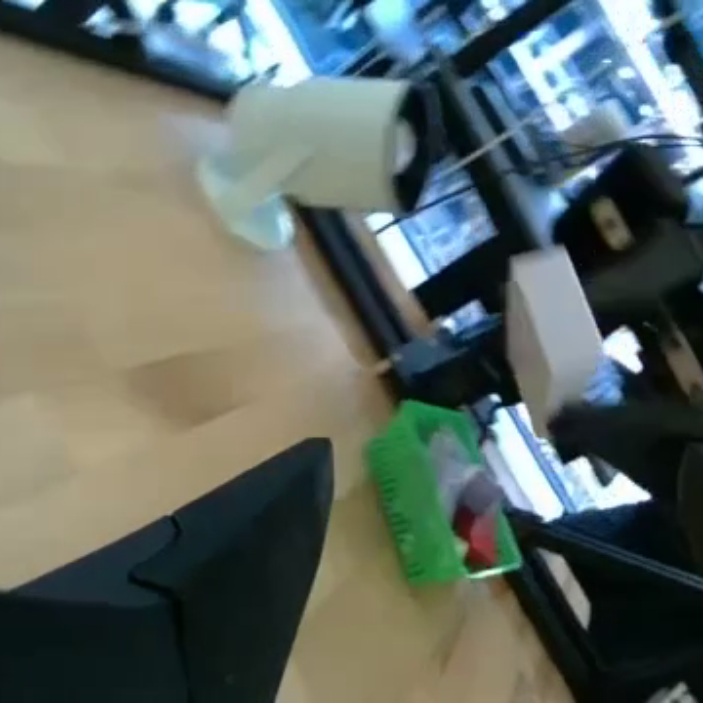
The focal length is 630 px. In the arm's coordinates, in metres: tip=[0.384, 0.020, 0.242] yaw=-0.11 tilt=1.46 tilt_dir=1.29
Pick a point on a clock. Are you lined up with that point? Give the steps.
Clock: pixel (553, 336)
Going straight down, the gripper lands: left of the picture
Offset right in the picture: about 0.019 m
Offset up in the picture: about 0.063 m
Picture right, in the arm's axes = (cos(yaw), sin(yaw)) = (cos(-0.11), sin(-0.11)) = (0.994, -0.110)
Picture up, in the arm's axes = (-sin(yaw), cos(yaw)) = (0.110, 0.994)
Move = offset right * picture right + offset up * picture up = 0.019 * (0.994, -0.110) + 0.063 * (0.110, 0.994) = (0.026, 0.061) m
New position = tip + move = (0.384, 0.020) + (0.026, 0.061) = (0.410, 0.081) m
Distance to move = sqrt(0.026^2 + 0.061^2) = 0.066 m
Lined up (within 0.02 m)? 0.066 >= 0.02, so no
